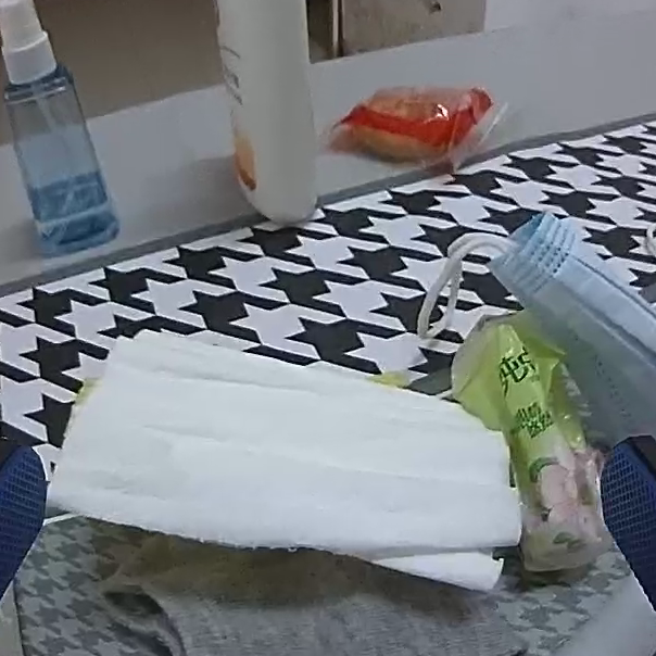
Suppose the pump bottle at (264, 35) is moved to where the green tissue pack at (535, 448) now sits. Which way does it go in the image, left or right? right
Suppose a hand passes sideways just in front of the lens, blocking the blue spray bottle at (52, 143) earlier than the green tissue pack at (535, 448). From which side, left or right, did it enter? left
A curtain is lowered over the photo from its top edge. Which of the green tissue pack at (535, 448) or the blue spray bottle at (52, 143) gets covered first? the blue spray bottle
Consider two statements: the blue spray bottle at (52, 143) is to the right of the red snack pack at (416, 122), and the blue spray bottle at (52, 143) is to the left of the red snack pack at (416, 122). Which statement holds, the first claim or the second claim? the second claim
To bring the camera into contact with one of the green tissue pack at (535, 448) or the red snack pack at (416, 122), which needs more travel? the red snack pack
Which way would you flick the pump bottle at (264, 35), right or left from the camera's view, to widen its gap to the red snack pack at (416, 122)? left
